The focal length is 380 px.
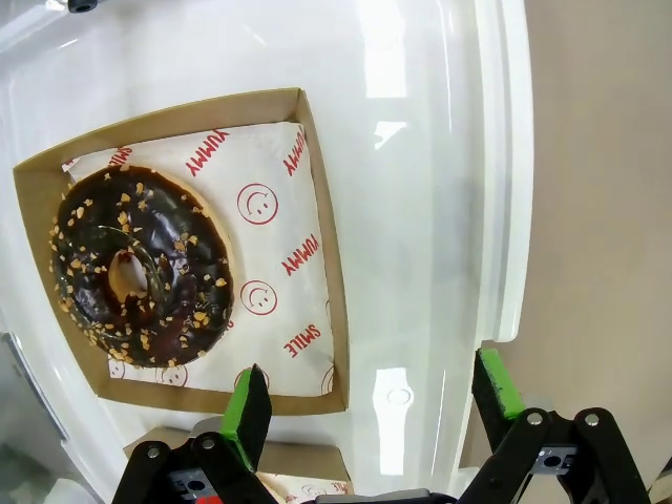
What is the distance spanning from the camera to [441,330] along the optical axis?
0.172 metres

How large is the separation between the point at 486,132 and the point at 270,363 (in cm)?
14.2

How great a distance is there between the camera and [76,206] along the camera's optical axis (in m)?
0.135

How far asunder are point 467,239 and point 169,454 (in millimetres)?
136

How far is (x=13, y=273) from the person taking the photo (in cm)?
18.2

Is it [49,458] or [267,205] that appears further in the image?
[49,458]

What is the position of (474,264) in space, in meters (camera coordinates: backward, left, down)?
(-0.150, -0.058, 0.003)

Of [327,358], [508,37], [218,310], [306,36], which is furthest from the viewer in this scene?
[327,358]

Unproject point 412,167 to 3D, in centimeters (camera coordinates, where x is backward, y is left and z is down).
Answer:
(-14.6, -3.1, -3.6)

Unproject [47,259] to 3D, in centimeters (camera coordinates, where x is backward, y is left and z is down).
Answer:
(-14.7, 13.8, 0.1)

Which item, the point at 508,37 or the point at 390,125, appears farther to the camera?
the point at 390,125

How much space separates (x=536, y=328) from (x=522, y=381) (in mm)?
36

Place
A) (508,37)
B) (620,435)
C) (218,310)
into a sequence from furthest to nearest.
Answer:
(218,310)
(508,37)
(620,435)

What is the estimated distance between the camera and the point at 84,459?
0.756ft

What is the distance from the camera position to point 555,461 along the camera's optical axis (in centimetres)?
8.9

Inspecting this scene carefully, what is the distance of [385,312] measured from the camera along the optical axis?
0.562ft

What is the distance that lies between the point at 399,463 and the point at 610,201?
191 mm

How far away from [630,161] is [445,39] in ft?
0.360

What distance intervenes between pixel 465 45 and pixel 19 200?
0.203 metres

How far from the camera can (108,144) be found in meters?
0.137

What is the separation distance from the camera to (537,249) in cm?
16.1

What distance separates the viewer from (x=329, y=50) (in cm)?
13.0
